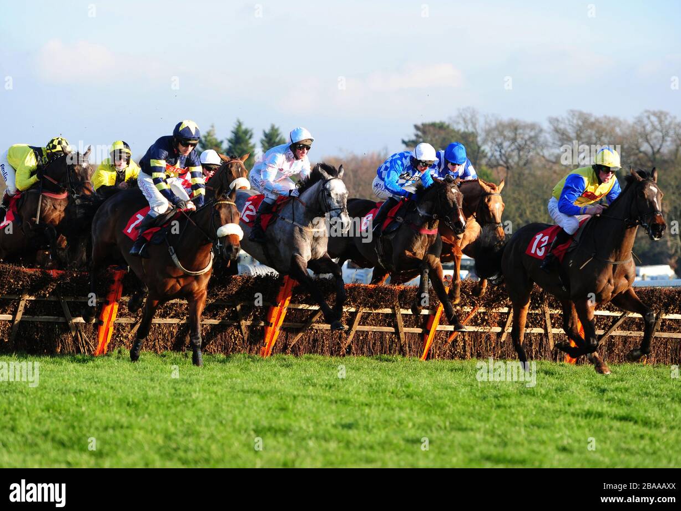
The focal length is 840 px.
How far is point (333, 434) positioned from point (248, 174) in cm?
802

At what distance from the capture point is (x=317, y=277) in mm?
11501

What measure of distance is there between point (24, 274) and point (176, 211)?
1965 millimetres

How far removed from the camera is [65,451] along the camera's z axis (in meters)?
5.19

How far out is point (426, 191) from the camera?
11.5 metres

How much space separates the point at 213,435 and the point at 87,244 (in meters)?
7.44

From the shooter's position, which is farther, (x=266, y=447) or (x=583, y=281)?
(x=583, y=281)

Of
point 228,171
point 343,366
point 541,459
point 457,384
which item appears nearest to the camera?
point 541,459

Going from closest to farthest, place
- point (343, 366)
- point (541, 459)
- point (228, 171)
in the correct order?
point (541, 459) < point (343, 366) < point (228, 171)

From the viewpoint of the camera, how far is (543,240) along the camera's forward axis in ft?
36.6

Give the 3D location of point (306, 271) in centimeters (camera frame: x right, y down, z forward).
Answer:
(-44, 21, 1067)

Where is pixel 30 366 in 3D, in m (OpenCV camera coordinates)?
(-3.23, 1.15, 8.75)

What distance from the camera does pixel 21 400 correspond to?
666 cm

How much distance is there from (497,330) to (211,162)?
5240 mm

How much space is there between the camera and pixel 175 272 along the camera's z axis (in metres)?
9.47

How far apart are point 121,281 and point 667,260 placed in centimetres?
4389

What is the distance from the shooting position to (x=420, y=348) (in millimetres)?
12039

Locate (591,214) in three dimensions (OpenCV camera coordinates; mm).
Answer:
(3098, -509, 10343)

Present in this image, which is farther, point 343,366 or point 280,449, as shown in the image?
point 343,366

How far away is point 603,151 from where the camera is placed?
10.4 metres

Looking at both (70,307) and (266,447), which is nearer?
(266,447)

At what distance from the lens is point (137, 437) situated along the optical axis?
5.46m

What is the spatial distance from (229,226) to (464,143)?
4516cm
